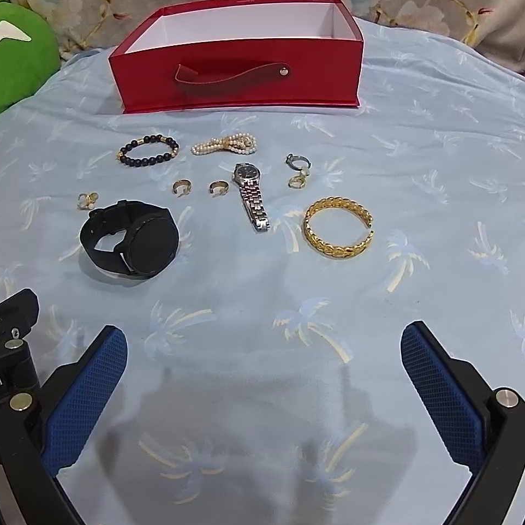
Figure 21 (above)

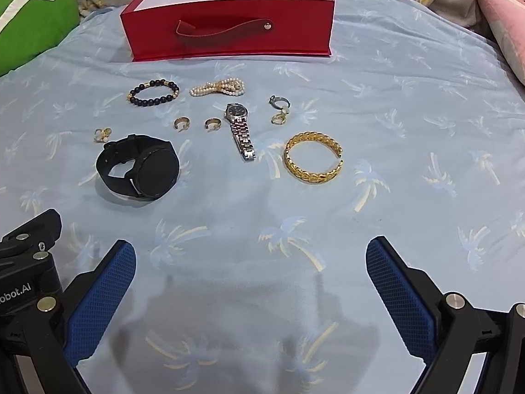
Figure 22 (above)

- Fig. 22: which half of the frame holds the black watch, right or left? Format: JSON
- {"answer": "left"}
